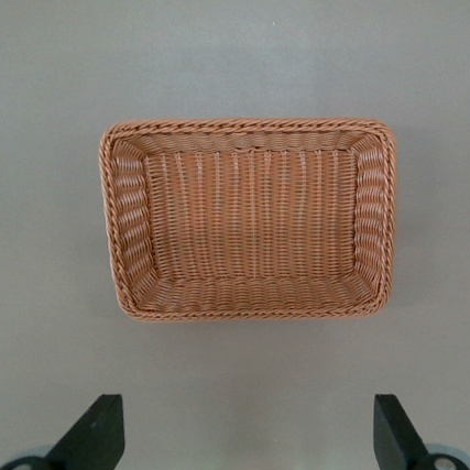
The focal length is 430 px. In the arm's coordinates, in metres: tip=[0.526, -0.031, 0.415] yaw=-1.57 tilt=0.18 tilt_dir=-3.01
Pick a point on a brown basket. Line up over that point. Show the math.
Brown basket: pixel (242, 218)
Spot straight below the gripper: (260, 205)
Gap right in the picture ≈ -0.024 m
Gap up in the picture ≈ -0.016 m
Picture right, in the arm's axes = (cos(yaw), sin(yaw)) = (cos(-1.57), sin(-1.57)) = (0.001, -1.000)
Picture up, in the arm's axes = (-sin(yaw), cos(yaw)) = (1.000, 0.001)
Move = gap right × picture right + gap up × picture up = -0.024 × (0.001, -1.000) + (-0.016) × (1.000, 0.001) = (-0.016, 0.024) m
New position = tip + move = (0.526, -0.031) + (-0.016, 0.024) = (0.510, -0.007) m
Distance to move = √((-0.016)² + 0.024²) = 0.029 m
Already lined up (within 0.02 m)? 0.029 ≥ 0.02, so no
